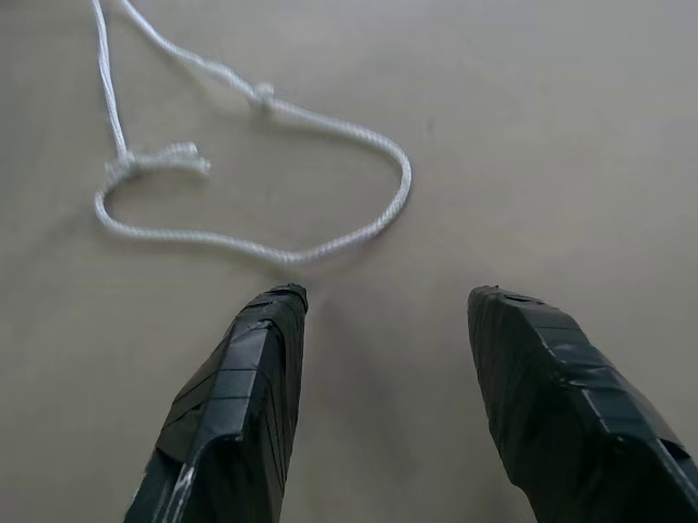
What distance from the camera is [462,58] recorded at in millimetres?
157

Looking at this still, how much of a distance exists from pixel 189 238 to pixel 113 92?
7.9cm

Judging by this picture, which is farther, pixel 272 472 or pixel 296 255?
pixel 296 255

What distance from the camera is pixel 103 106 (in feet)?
0.534

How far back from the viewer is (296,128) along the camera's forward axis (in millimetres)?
152

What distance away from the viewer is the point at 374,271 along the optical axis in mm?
124

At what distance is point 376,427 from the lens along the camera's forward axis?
9.8cm

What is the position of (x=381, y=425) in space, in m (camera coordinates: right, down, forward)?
(0.009, 0.038, 0.099)

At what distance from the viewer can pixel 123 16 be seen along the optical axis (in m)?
0.182

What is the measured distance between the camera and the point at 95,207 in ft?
0.467

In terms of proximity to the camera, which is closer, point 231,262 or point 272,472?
point 272,472

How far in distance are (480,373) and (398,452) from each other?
26 millimetres

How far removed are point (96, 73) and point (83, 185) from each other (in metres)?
0.055

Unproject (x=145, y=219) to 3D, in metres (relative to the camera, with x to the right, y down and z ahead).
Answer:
(-0.066, -0.014, 0.142)

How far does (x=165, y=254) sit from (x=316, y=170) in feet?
0.182

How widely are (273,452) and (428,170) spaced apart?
100 mm

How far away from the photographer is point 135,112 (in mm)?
161

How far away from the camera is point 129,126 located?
15.9 centimetres

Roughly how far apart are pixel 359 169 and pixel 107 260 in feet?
0.281

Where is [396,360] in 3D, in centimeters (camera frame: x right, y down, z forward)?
(1.3, 2.5, 10.9)

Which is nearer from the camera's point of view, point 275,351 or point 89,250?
point 275,351
